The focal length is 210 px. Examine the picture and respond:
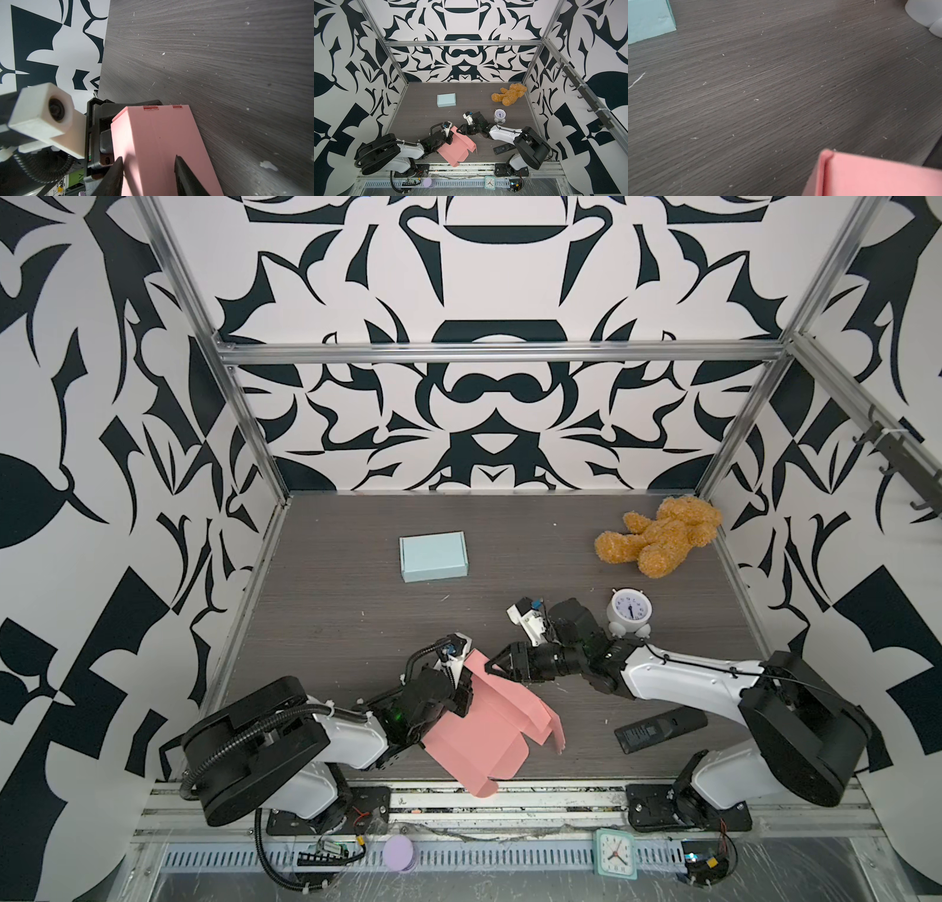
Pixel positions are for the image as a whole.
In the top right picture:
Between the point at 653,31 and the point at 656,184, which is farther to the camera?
the point at 653,31

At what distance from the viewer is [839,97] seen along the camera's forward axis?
20.8 cm

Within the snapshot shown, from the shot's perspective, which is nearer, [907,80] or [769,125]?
[769,125]

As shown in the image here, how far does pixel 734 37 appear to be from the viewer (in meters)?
0.25

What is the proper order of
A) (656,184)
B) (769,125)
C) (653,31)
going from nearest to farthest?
(656,184) → (769,125) → (653,31)

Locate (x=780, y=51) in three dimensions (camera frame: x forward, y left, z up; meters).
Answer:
(0.246, 0.004, 0.050)

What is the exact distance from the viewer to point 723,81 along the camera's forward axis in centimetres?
21.1

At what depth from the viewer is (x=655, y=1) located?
22.6 centimetres

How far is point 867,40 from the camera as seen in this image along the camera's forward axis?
27.2 cm

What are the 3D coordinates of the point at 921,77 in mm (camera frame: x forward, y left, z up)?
(234, -158, 21)

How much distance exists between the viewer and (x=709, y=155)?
162 mm

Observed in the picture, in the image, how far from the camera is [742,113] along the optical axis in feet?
0.62

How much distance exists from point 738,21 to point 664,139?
0.17m

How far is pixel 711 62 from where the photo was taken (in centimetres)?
22.6

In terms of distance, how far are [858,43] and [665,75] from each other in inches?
8.75

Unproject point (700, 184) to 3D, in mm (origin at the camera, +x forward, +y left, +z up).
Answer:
(148, 59, -58)

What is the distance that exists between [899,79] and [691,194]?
0.23m

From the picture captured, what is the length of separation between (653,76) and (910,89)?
264mm

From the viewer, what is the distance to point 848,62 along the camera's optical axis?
24.2 cm

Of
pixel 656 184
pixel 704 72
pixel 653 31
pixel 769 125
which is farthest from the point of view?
pixel 653 31

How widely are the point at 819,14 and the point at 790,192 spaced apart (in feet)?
0.78

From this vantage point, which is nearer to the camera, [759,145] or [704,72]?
[759,145]

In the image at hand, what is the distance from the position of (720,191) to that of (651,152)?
0.200ft
